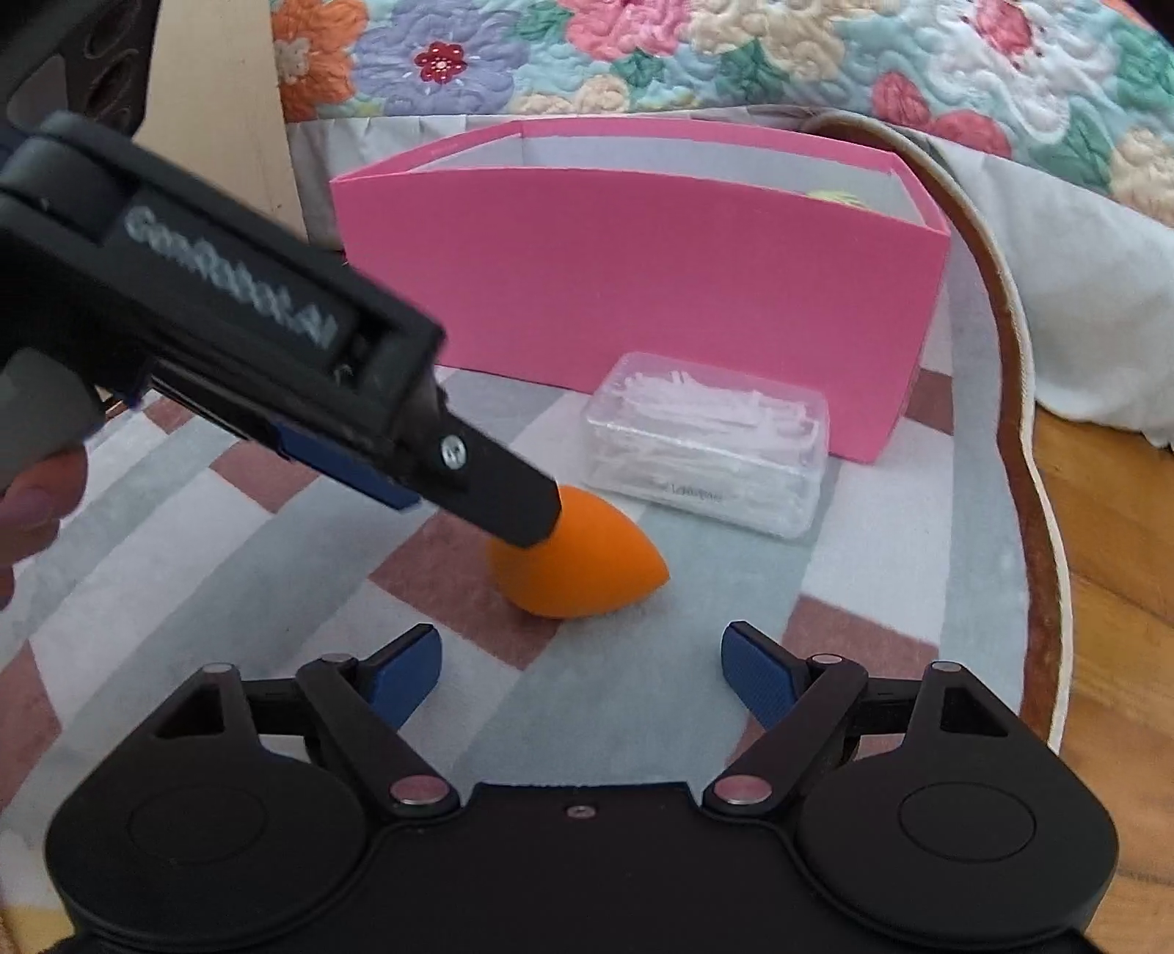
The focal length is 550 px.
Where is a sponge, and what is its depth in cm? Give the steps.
Location: (580, 564)
Edge pixels: (518, 607), (631, 520)
Apparent span = sqrt((631 - 518)**2 + (607 - 520)**2) = 143 px
True span ~ 4.1 cm
Distance from the camera = focal length * true span / apparent span = 550 * 4.1 / 143 = 15.8 cm
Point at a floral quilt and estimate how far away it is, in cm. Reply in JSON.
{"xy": [733, 60], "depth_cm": 28.8}
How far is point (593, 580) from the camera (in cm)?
14.9
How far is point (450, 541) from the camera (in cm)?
19.1
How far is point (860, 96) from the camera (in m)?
0.254
